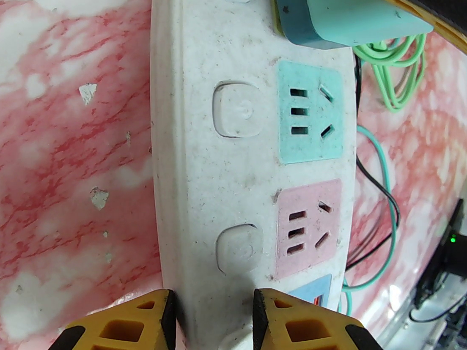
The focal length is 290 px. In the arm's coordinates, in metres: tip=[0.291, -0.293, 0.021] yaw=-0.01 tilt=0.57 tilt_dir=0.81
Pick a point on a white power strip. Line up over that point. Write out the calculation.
White power strip: pixel (245, 105)
Spot straight below the gripper: (197, 291)
Error right in the picture ≈ 0.008 m
Error up in the picture ≈ 0.061 m
Picture right, in the arm's axes = (cos(yaw), sin(yaw)) = (cos(-0.01), sin(-0.01)) = (1.000, -0.010)
Picture up, in the arm's axes = (-sin(yaw), cos(yaw)) = (0.010, 1.000)
Move = error right × picture right + error up × picture up = 0.008 × (1.000, -0.010) + 0.061 × (0.010, 1.000) = (0.009, 0.061) m
Target = tip + move = (0.291, -0.293) + (0.009, 0.061) = (0.300, -0.232) m
Length of the move = √(0.009² + 0.061²) = 0.062 m
Already lined up (within 0.02 m)? 0.062 ≥ 0.02, so no
